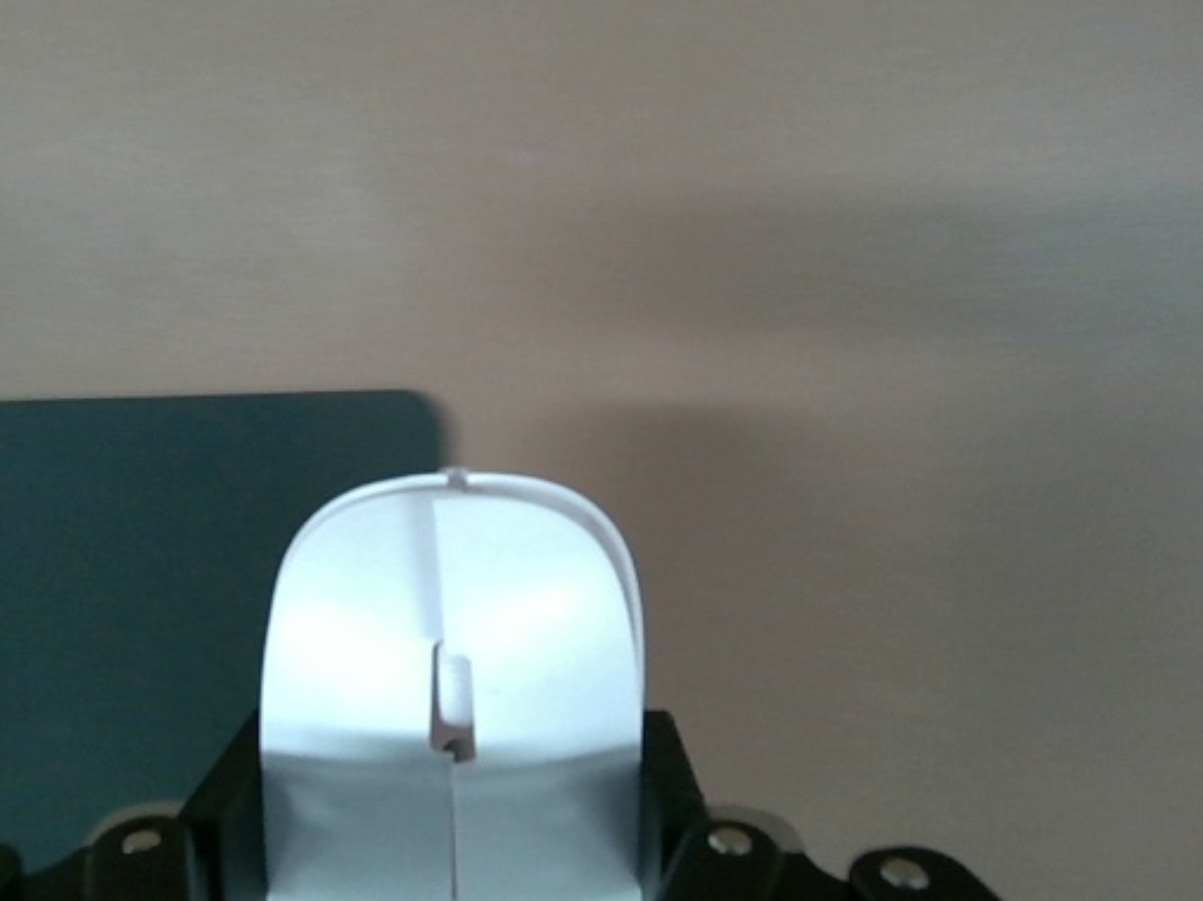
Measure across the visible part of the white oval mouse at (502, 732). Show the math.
Actual size ≈ 5.4 cm
Opposite edges: (259, 732), (639, 732)
Size in the image = 639 - 259 = 380 px
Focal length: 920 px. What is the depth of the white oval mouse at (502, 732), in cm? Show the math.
Distance from the camera = focal length * actual size / size in the image = 920 * 5.4 / 380 = 13.1 cm
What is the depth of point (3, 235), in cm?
22.4
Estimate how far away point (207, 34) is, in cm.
21.3
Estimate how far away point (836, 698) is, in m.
0.244
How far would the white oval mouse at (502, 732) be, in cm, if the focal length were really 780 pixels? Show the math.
Distance from the camera = focal length * actual size / size in the image = 780 * 5.4 / 380 = 11.1 cm
